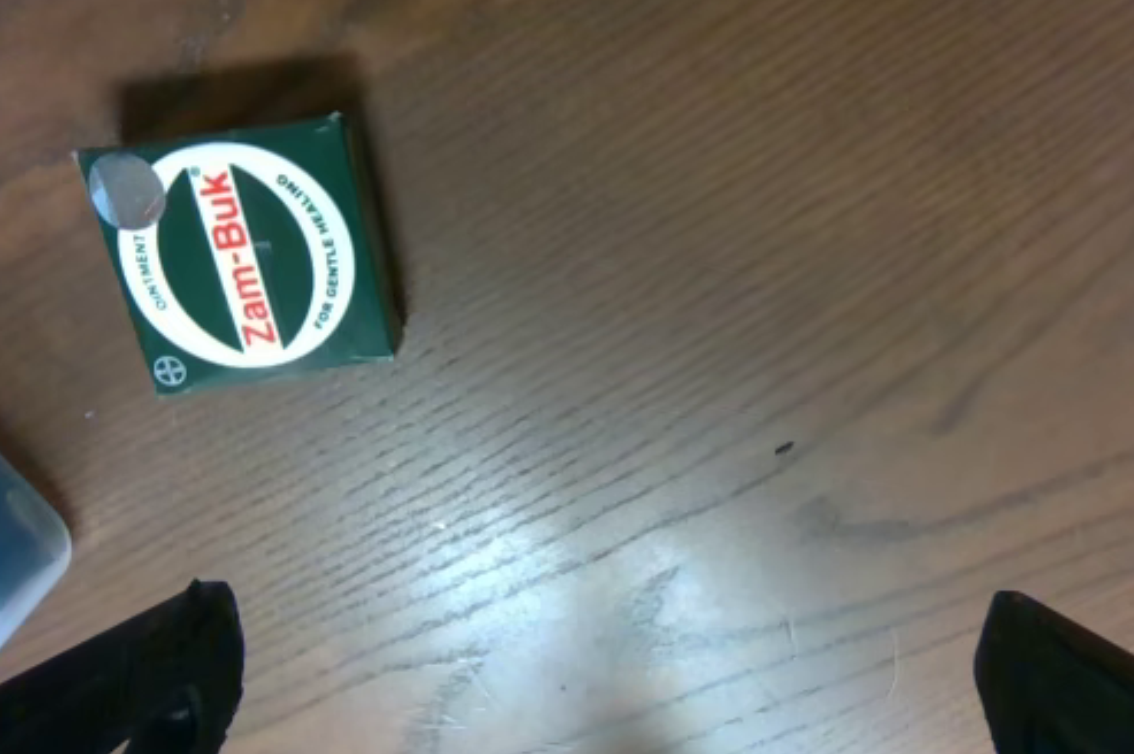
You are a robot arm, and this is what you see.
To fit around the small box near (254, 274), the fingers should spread 6.3 cm.
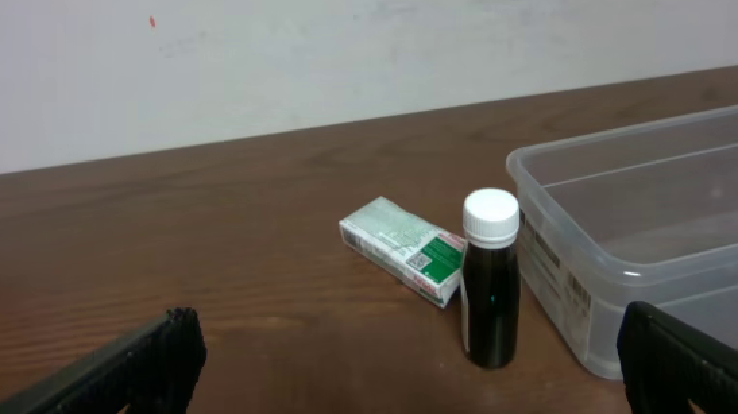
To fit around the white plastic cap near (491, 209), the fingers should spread 2.8 cm.
